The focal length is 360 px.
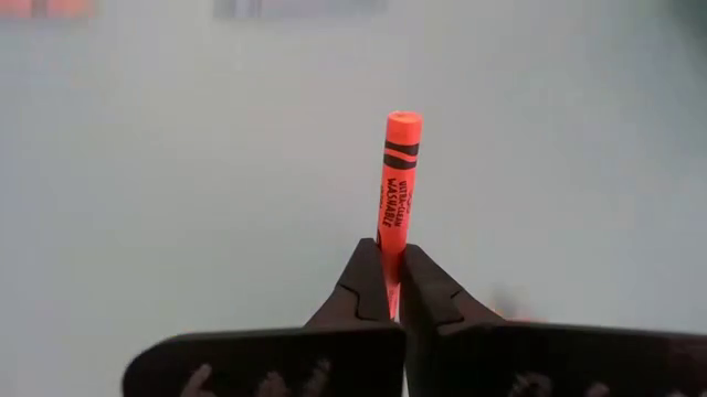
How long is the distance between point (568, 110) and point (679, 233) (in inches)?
3.03

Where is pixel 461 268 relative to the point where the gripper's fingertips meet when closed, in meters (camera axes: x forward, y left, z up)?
(0.045, -0.033, -0.010)

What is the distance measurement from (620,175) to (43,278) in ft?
0.838

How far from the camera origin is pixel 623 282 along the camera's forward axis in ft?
0.524

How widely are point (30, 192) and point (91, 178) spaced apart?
2.5cm

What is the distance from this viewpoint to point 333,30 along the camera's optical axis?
16.7cm

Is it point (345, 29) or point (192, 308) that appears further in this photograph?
point (345, 29)

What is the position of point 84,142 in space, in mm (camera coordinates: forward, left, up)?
(152, 119, 25)

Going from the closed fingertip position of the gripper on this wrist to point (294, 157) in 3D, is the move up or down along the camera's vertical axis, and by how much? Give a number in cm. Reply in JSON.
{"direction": "up", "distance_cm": 3.8}

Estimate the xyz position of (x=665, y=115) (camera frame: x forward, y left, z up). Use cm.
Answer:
(17.5, -15.1, 4.3)

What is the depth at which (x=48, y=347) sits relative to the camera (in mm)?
137

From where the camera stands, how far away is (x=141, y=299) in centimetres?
14.2

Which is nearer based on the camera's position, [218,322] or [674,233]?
[218,322]

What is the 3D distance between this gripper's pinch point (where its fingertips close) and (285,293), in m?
0.059

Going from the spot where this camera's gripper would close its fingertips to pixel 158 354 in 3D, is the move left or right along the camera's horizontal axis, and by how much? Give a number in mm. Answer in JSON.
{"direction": "left", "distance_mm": 31}

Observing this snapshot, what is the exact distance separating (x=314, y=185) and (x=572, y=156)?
0.122 m

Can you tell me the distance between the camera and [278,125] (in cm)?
15.8

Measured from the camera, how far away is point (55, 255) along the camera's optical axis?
144 millimetres

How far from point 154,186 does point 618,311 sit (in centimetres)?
20.9

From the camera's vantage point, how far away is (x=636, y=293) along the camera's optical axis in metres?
0.159

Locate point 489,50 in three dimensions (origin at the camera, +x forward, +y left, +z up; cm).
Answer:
(17.3, -6.3, 7.4)

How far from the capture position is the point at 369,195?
156mm

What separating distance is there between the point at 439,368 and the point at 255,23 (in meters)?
0.165

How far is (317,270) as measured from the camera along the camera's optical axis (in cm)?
14.9
